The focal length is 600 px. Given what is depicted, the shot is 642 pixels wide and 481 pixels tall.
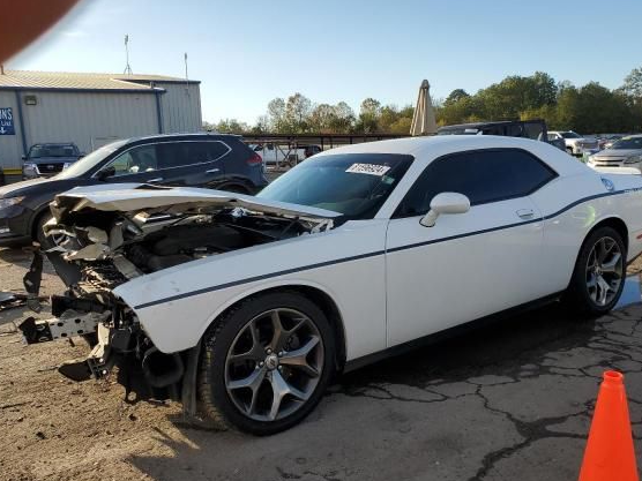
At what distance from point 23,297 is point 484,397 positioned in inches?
111

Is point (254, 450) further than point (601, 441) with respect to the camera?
Yes

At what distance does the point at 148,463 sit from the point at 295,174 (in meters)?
2.45

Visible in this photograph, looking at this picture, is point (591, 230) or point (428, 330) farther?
point (591, 230)

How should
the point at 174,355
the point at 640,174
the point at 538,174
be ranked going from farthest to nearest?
1. the point at 640,174
2. the point at 538,174
3. the point at 174,355

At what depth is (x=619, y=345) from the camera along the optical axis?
429 centimetres

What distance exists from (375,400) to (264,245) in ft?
3.76

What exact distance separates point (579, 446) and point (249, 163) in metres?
7.59

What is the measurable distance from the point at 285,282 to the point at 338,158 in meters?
1.64

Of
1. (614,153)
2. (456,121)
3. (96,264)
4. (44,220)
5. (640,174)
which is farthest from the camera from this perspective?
(456,121)

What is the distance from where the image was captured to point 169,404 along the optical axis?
355 cm

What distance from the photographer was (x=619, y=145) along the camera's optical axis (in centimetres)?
1830

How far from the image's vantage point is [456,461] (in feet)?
9.15

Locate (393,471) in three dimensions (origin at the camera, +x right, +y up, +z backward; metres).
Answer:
(0.33, -1.07, -2.74)

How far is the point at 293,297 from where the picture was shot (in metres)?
3.16

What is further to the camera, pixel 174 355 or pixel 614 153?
pixel 614 153

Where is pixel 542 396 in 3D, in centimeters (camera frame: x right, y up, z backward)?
(131, -92, -349)

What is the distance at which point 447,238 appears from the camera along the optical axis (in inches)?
146

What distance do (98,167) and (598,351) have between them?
6.82 metres

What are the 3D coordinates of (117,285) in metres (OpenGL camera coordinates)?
(-1.06, -0.24, -3.14)

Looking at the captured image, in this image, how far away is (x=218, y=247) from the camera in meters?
3.64

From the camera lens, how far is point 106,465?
2.90 m

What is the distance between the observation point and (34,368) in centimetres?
415
